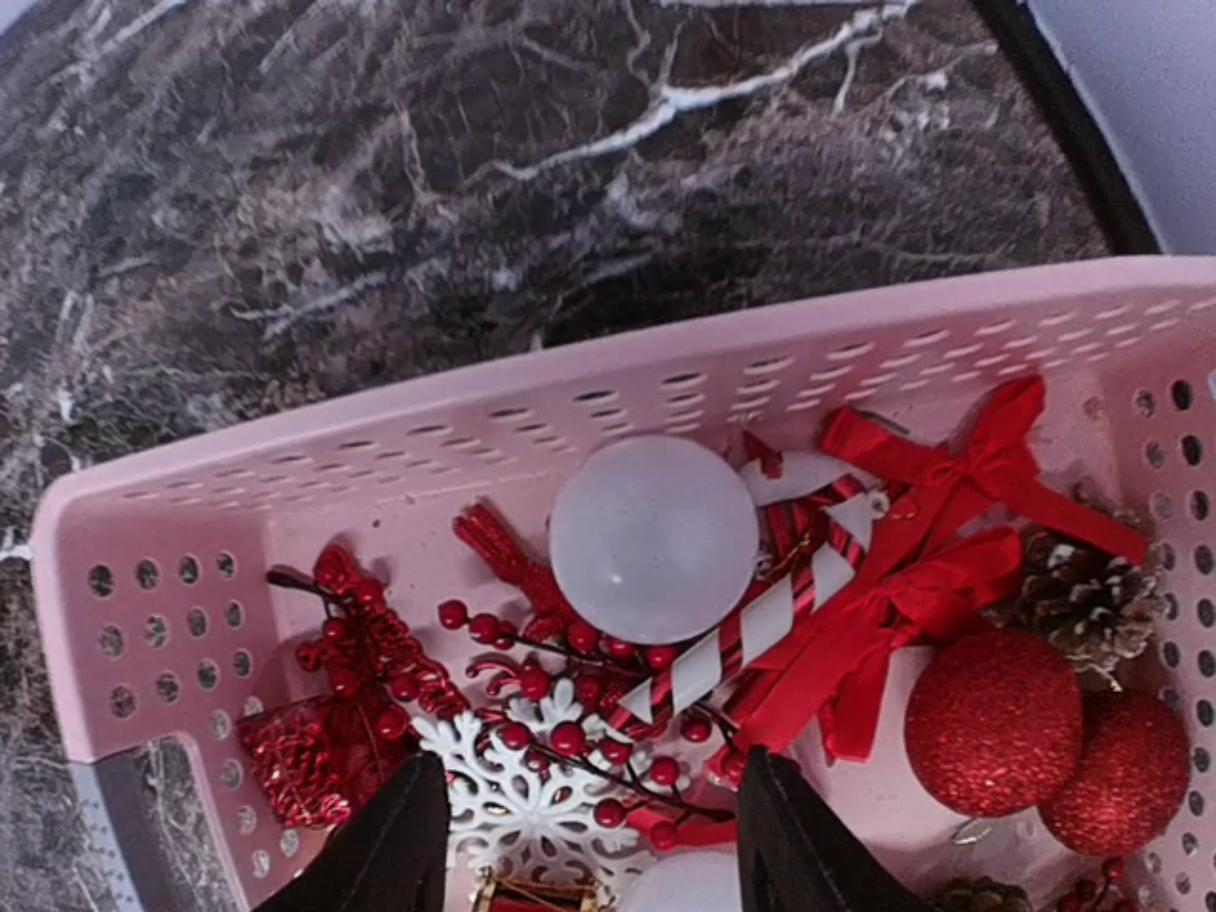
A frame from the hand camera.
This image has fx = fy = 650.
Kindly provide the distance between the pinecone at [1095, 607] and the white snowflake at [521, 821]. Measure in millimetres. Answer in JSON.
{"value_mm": 165}
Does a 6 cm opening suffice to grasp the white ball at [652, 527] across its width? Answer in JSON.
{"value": true}
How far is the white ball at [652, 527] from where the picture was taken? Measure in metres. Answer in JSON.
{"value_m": 0.134}
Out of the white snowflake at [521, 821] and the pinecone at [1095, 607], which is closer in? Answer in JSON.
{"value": "pinecone"}
